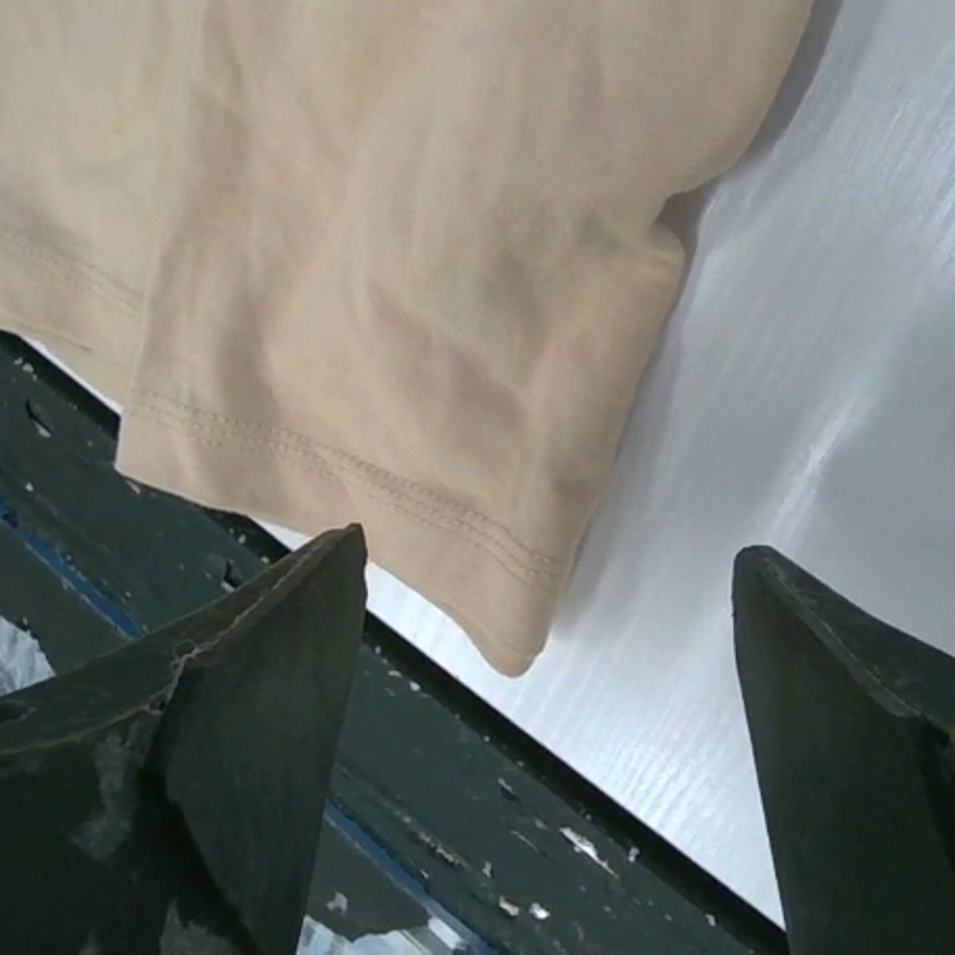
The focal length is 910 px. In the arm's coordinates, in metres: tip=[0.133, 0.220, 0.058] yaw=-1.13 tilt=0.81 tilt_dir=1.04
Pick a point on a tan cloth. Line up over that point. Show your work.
Tan cloth: at (333, 159)
Spot straight below the gripper: (663, 493)
Gap right in the image ≈ -0.083 m
Gap up in the image ≈ 0.069 m
Image right, in the arm's axes = (cos(yaw), sin(yaw)) = (cos(-1.13), sin(-1.13)) = (0.427, -0.904)
Image up, in the arm's axes = (-sin(yaw), cos(yaw)) = (0.904, 0.427)
Move = gap right × image right + gap up × image up = -0.083 × (0.427, -0.904) + 0.069 × (0.904, 0.427) = (0.027, 0.104) m
Goal = tip + move = (0.133, 0.220) + (0.027, 0.104) = (0.160, 0.324) m
Length of the move = √(0.027² + 0.104²) = 0.107 m
Lined up already (within 0.02 m)? 0.107 ≥ 0.02, so no
